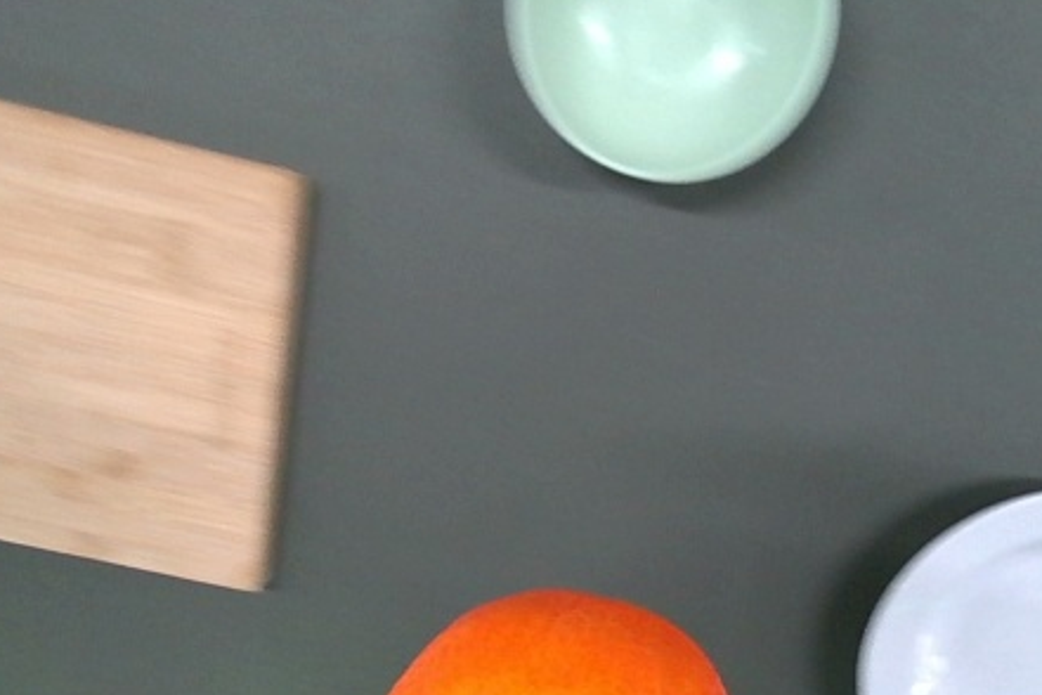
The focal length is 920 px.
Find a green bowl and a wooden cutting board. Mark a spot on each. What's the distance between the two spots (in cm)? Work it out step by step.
Green bowl: pixel (669, 15), depth ≈ 42.9 cm
Wooden cutting board: pixel (76, 291), depth ≈ 47.1 cm
Difference in the image plane ≈ 32.8 cm
Depth difference = 47.1 - 42.9 = 4.2 cm
Distance = sqrt(difference in the image plane^2 + depth difference^2) = sqrt(32.8^2 + 4.2^2) = 33.1 cm
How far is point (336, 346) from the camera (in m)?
0.493
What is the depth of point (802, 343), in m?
0.488
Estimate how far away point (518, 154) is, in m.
0.457
